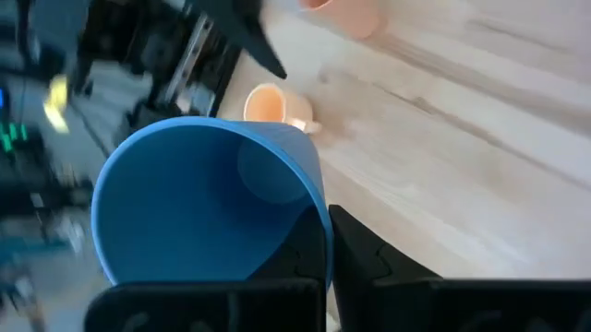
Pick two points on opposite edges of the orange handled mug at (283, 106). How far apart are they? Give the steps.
Physical size ≈ 11.0 cm
Edge pixels: (247, 99), (312, 113)
Size in pixels = √((312 - 247)² + (113 - 99)²) = 66 px
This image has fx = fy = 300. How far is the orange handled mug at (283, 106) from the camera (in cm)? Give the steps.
Depth = focal length · physical size / size in pixels = 300 · 11.0 / 66 = 50.0 cm
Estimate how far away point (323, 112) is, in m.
0.50
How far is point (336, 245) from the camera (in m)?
0.08
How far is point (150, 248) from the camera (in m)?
0.12
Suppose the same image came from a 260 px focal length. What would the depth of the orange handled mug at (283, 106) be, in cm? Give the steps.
Depth = focal length · physical size / size in pixels = 260 · 11.0 / 66 = 43.3 cm
